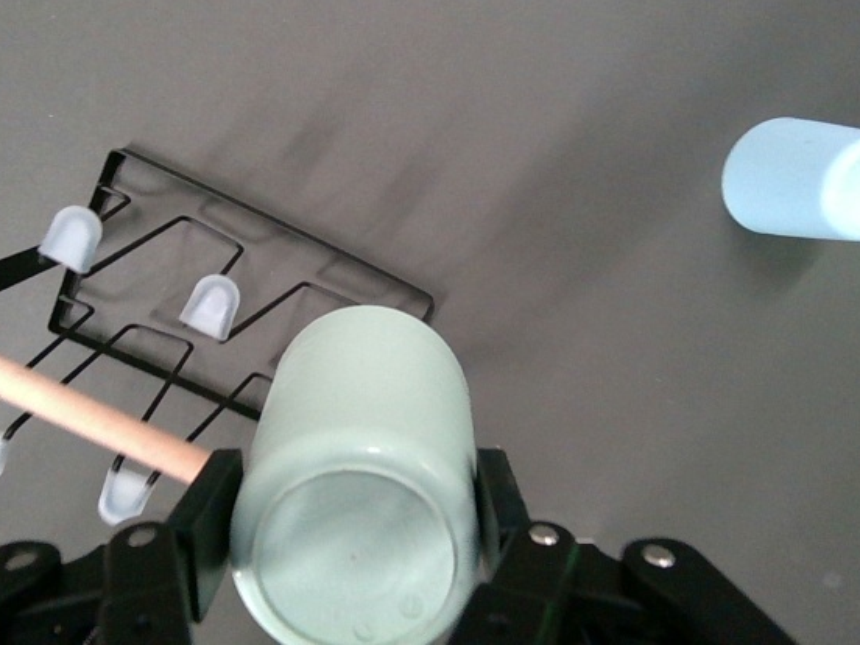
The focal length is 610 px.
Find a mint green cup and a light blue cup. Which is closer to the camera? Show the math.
Mint green cup: pixel (357, 480), depth ≈ 13.1 cm
Light blue cup: pixel (803, 178), depth ≈ 33.2 cm
Compare the depths: 13.1 < 33.2
Closer: mint green cup
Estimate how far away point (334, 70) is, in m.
0.373
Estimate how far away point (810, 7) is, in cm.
37.4
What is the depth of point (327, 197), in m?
0.390
